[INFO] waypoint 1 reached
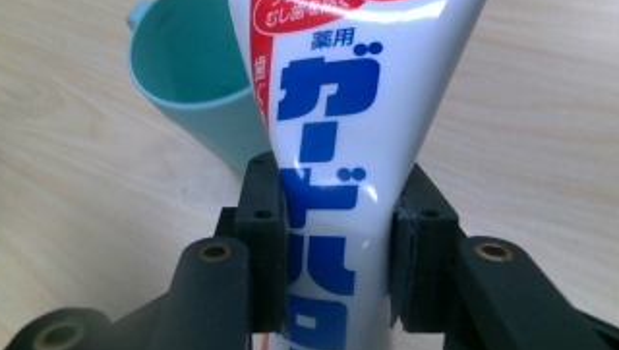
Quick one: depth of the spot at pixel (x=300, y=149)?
7.2 cm.

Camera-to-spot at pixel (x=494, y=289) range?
6.2 cm.

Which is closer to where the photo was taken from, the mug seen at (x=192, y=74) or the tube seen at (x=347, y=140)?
The tube.

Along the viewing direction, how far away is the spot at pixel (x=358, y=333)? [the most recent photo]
7.8 cm.

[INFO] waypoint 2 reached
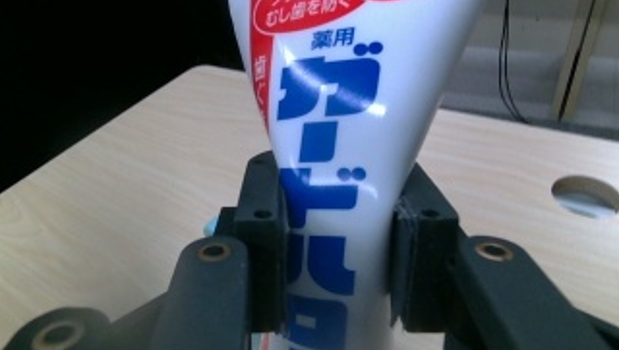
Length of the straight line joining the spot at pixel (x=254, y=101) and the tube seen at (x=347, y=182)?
49.7 cm.

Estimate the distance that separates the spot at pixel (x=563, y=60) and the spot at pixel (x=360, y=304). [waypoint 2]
148.3 cm.

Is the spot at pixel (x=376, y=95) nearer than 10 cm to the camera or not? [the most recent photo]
Yes.

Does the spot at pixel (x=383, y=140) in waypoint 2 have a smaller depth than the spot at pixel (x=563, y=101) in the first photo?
Yes.

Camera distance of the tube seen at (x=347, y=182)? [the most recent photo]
7.3 cm.

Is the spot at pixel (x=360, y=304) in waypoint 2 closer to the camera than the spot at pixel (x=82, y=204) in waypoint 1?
Yes.

